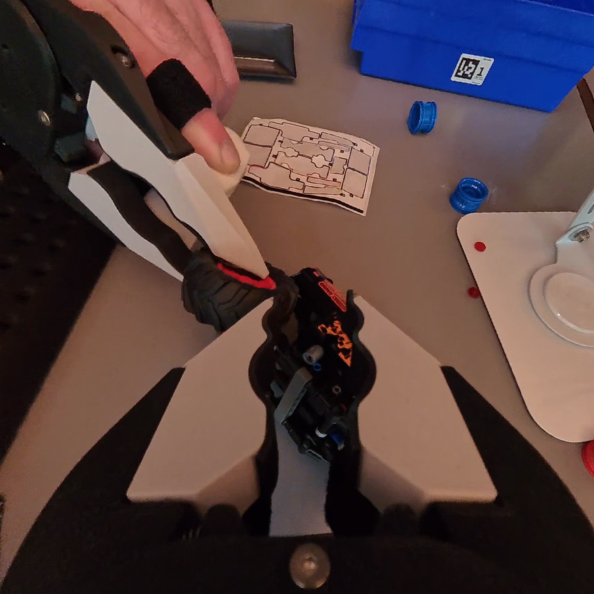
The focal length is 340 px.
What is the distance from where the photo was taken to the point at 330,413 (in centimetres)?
16.1

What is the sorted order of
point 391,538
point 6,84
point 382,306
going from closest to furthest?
point 391,538, point 6,84, point 382,306

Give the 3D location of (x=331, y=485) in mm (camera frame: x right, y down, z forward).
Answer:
(23, 124, 207)

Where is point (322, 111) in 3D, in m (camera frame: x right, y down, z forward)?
(0.032, -0.210, 0.420)

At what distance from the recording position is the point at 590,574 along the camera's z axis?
4.5 centimetres

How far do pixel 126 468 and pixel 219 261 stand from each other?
0.392ft

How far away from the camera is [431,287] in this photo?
0.299 metres

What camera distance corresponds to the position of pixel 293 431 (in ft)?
0.628

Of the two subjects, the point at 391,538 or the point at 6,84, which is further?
the point at 6,84

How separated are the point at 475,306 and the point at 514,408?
0.091 metres

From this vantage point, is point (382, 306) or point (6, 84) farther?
point (382, 306)

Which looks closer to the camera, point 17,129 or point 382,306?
point 17,129

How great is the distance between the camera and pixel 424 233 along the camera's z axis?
1.093 ft

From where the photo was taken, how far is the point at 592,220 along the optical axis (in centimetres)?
31.2

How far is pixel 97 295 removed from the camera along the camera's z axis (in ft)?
0.884

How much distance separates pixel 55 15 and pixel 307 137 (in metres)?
0.277

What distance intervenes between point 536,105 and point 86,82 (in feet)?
1.754

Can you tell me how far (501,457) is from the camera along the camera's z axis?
64 millimetres

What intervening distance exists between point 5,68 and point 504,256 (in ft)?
1.191

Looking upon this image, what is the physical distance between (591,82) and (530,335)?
49.1cm

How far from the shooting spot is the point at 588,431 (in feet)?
0.771

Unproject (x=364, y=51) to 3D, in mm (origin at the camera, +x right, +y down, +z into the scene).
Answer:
(84, -292, 443)

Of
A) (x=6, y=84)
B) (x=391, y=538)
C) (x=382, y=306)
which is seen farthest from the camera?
(x=382, y=306)
